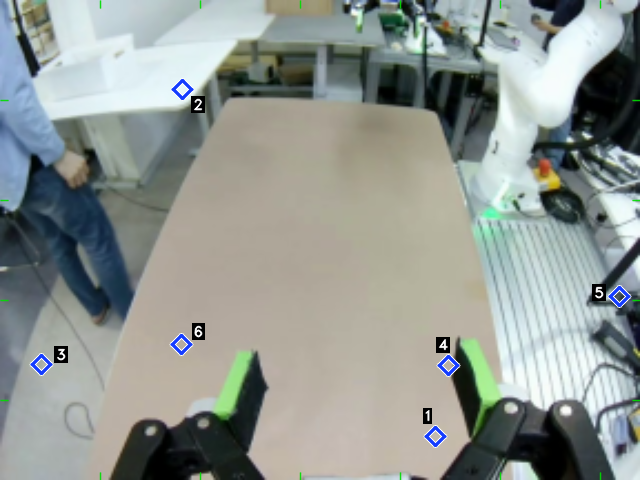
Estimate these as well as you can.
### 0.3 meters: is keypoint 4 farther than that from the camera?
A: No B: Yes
B

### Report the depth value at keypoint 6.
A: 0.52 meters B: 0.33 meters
A

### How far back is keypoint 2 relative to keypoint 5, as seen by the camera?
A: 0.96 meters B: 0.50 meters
B

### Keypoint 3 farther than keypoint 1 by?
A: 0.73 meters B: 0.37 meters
A

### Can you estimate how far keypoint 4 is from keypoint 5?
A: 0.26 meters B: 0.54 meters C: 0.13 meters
B

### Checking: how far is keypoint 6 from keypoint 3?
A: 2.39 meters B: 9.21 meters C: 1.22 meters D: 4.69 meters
C

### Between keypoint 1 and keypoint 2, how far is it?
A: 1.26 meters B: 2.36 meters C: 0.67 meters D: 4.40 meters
A

